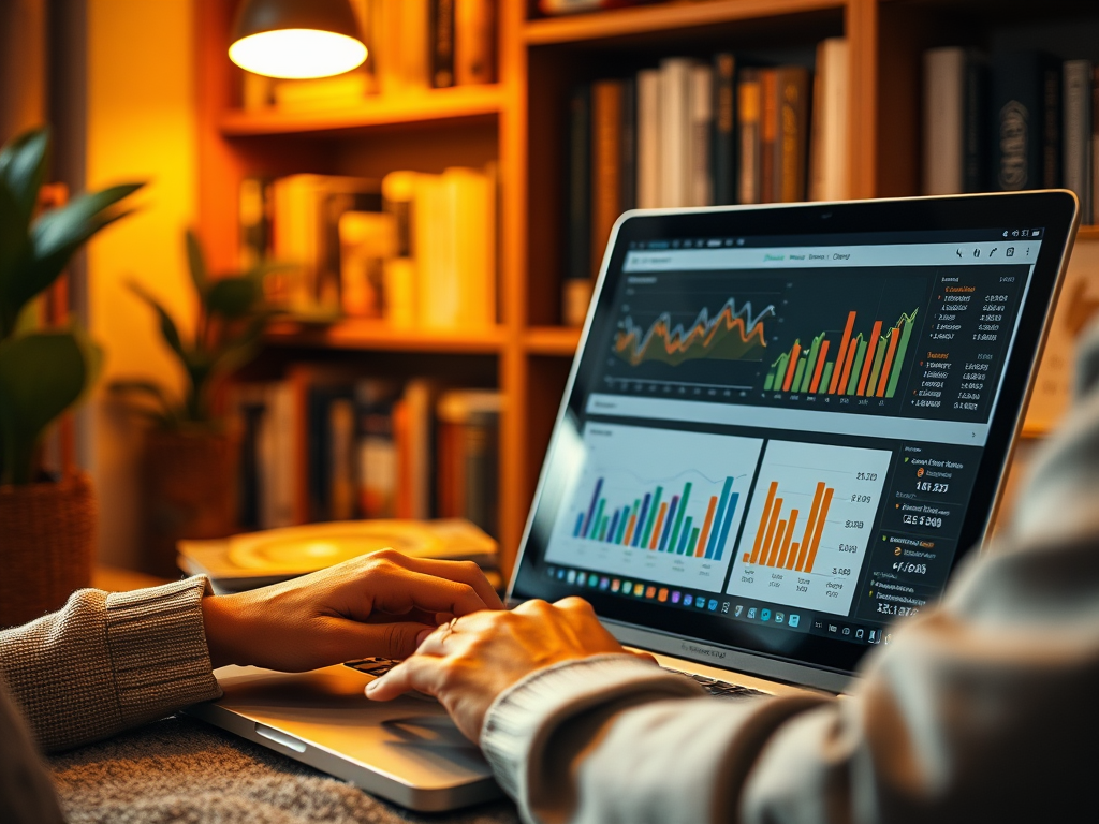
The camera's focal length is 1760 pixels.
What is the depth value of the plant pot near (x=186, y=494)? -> 152.6 centimetres or so.
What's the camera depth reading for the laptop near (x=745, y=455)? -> Approximately 79.6 centimetres.
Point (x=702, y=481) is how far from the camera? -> 80.5 centimetres from the camera.
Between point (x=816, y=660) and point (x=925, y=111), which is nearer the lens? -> Point (x=816, y=660) is the nearer one.
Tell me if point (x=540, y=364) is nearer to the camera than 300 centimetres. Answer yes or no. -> yes
